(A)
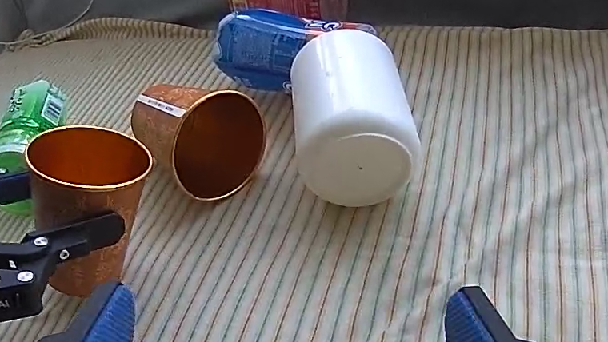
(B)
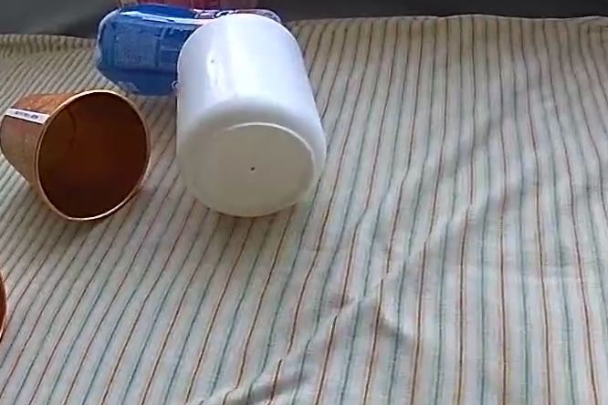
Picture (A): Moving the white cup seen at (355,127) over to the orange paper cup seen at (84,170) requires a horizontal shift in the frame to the left.
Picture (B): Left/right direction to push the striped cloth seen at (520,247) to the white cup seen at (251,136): left.
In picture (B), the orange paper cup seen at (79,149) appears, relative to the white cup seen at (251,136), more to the left.
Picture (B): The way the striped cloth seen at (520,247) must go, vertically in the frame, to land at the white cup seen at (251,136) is up.
